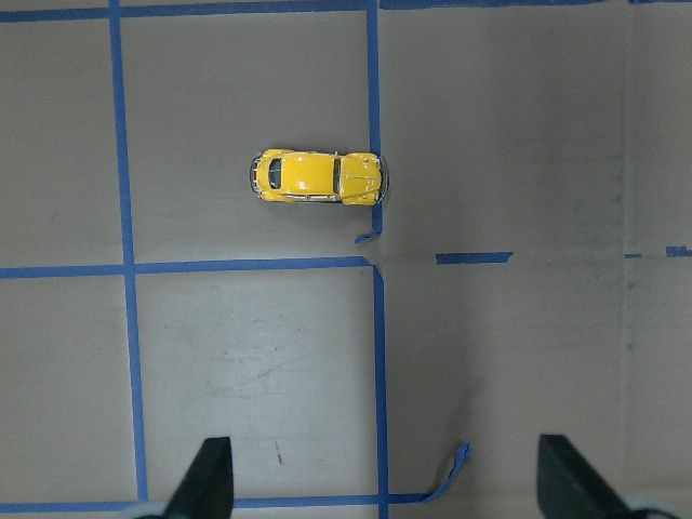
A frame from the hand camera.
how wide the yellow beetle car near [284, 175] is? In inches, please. 1.7 in
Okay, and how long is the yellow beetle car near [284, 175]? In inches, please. 5.0 in
